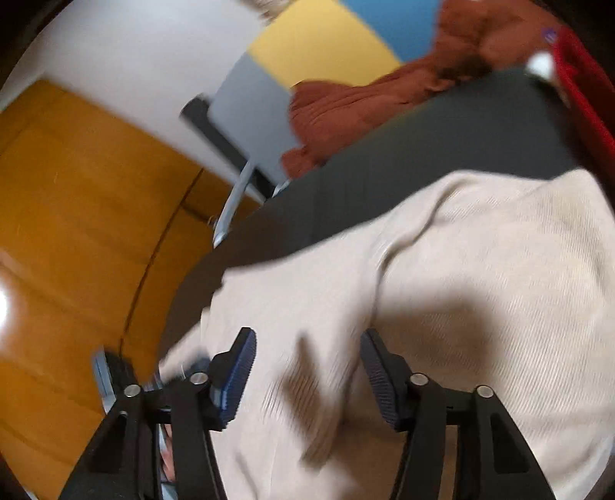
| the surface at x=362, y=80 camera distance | 59.1 centimeters |
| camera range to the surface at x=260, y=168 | 101.7 centimeters |
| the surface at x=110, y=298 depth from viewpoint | 77.0 centimeters |
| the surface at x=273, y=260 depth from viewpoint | 32.9 centimeters |
